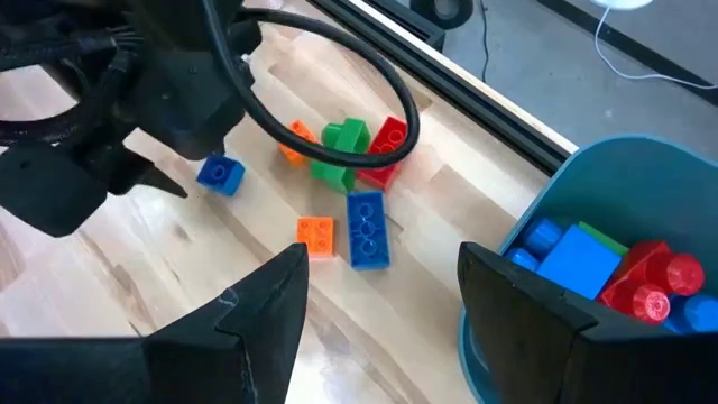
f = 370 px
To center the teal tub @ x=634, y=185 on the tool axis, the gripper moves 173 mm to the right and 21 mm down.
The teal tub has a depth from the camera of 240 mm.
